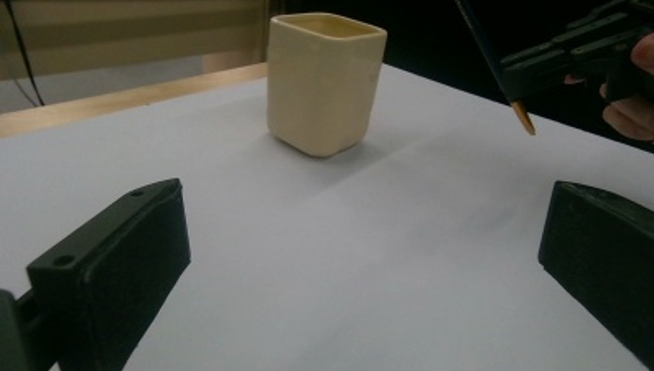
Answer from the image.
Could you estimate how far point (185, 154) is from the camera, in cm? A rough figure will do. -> Around 32 cm.
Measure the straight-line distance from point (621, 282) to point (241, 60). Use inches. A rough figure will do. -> Close to 74 in.
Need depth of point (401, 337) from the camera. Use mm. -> 195 mm, roughly.
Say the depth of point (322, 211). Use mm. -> Point (322, 211) sits about 273 mm away.
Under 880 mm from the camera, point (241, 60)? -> Nope.
